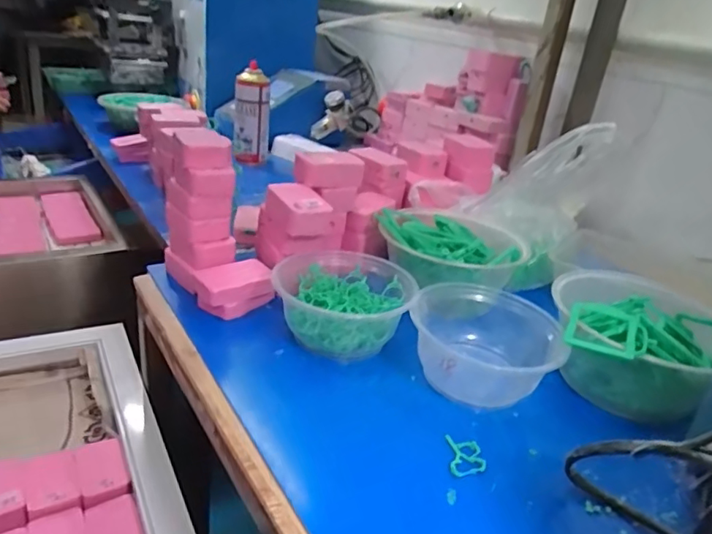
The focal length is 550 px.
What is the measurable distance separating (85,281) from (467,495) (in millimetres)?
660

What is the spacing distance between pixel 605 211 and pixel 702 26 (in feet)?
0.895

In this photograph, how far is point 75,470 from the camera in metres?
0.557

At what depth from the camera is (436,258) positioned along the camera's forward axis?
0.556 meters

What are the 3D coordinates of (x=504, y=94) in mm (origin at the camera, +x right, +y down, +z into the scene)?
(267, -310, 992)

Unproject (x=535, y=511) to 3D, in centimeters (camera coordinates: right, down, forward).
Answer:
(12.0, 16.4, 36.9)

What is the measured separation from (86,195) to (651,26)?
39.25 inches

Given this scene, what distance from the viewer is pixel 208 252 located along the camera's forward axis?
56.2 centimetres

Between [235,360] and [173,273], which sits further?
[173,273]

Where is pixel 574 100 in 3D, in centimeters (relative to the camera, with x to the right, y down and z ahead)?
(34.9, -26.5, 87.7)

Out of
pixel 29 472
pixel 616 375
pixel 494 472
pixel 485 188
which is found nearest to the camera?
pixel 494 472

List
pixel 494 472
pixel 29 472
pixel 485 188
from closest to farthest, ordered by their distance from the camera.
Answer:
pixel 494 472 < pixel 29 472 < pixel 485 188

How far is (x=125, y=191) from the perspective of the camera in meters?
0.874

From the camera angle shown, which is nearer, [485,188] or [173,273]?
[173,273]

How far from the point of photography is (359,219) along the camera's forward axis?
2.056ft

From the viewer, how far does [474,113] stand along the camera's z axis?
3.263ft

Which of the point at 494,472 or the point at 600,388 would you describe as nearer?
the point at 494,472

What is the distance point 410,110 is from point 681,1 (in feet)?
1.654

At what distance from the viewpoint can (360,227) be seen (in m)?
0.634

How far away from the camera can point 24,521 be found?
0.511m

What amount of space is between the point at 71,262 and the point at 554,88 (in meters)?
0.807

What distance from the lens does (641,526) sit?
367mm

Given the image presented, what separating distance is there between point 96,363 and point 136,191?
0.294 m
